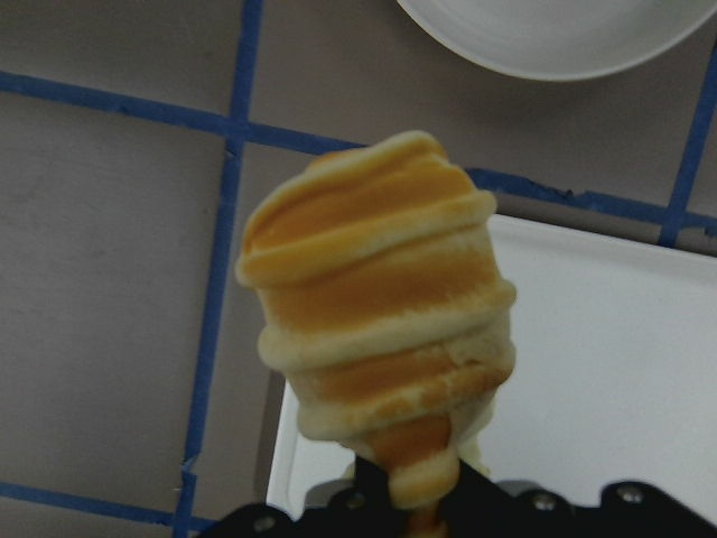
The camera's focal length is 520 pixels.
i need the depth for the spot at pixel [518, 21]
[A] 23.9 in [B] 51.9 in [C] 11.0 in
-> [C] 11.0 in
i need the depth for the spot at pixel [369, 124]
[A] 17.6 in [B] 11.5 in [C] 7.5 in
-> [B] 11.5 in
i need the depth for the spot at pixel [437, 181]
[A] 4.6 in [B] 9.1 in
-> [A] 4.6 in
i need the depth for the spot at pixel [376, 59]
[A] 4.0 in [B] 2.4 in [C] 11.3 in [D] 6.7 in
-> [C] 11.3 in
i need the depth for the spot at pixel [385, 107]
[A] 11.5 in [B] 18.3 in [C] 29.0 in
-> [A] 11.5 in
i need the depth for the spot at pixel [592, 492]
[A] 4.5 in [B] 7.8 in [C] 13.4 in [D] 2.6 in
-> [C] 13.4 in
